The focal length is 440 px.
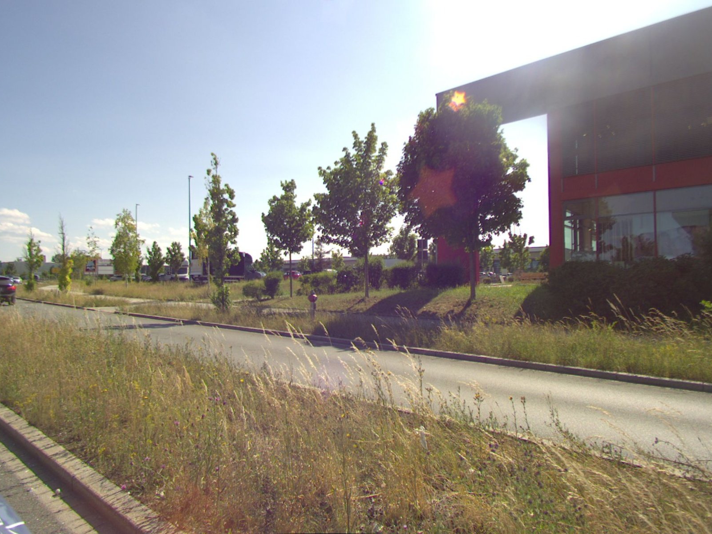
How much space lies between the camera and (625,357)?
8.10 metres

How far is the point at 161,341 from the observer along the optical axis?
415 inches

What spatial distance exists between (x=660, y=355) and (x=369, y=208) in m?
14.1

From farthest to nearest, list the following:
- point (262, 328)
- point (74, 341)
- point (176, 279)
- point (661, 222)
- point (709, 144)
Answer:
1. point (176, 279)
2. point (661, 222)
3. point (709, 144)
4. point (262, 328)
5. point (74, 341)

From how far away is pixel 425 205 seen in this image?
17159 mm

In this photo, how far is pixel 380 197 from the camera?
2057cm

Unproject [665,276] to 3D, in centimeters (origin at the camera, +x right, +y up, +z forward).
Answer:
(868, -27, 1303)

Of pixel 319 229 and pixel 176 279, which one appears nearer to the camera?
pixel 319 229

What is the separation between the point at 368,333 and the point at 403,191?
7.83 metres

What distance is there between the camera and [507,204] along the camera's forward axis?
1725 cm

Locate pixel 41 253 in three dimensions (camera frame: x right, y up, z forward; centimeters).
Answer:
(-2614, 108, 3547)

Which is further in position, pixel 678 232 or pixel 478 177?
pixel 678 232

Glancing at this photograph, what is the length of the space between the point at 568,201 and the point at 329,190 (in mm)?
11704

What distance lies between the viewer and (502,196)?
1700 centimetres

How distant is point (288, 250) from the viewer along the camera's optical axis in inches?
956

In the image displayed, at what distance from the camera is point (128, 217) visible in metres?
38.4

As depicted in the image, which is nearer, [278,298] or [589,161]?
[589,161]

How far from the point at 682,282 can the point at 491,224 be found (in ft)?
18.9

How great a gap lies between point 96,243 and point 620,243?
48.9m

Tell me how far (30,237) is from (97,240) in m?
12.9

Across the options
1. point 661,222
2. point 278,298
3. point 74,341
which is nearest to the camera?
point 74,341

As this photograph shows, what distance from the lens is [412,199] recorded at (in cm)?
1800

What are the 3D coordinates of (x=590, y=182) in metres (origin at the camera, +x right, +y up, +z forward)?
(11.05, 3.89, 21.67)
